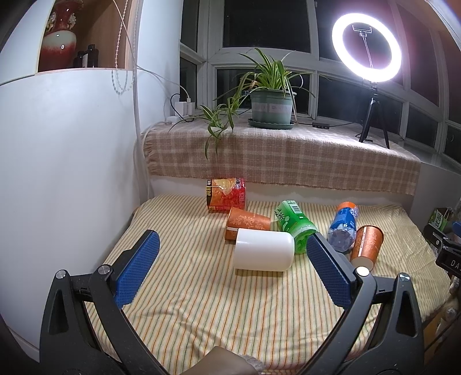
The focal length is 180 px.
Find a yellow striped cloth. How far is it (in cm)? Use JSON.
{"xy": [201, 303], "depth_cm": 23.6}
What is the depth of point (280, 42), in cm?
89.2
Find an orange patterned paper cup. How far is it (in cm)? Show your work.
Position in the image: (246, 223)
Endpoints: (226, 222), (269, 229)
Size in the image = √((269 - 226)² + (229 - 222)²) = 44 px
Real size ≈ 8.8 cm
Distance = focal length × real size / size in the image = 180 × 8.8 / 44 = 36.0 cm
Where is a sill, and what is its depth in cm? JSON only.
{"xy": [288, 156], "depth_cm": 44.1}
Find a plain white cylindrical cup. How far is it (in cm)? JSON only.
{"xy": [263, 249], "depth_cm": 27.5}
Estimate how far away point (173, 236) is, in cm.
37.6
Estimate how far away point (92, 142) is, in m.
0.305
